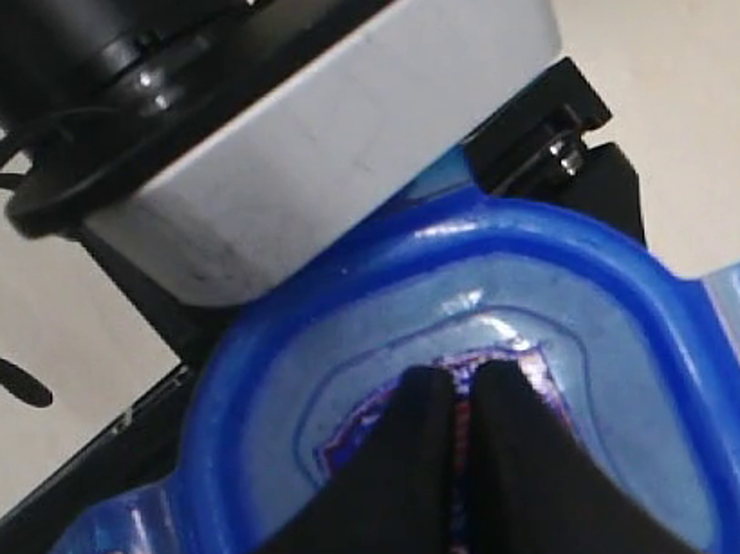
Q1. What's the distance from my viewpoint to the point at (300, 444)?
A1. Roughly 12.5 centimetres from the viewpoint.

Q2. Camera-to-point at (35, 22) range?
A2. The point at (35, 22) sits about 12.5 centimetres away.

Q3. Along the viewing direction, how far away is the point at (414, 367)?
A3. Roughly 11.5 centimetres.

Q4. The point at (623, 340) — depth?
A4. That's 11.9 centimetres.

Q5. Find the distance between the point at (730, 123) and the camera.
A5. 29.8 centimetres.

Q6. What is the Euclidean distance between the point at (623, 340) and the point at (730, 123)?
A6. I'd say 21.0 centimetres.

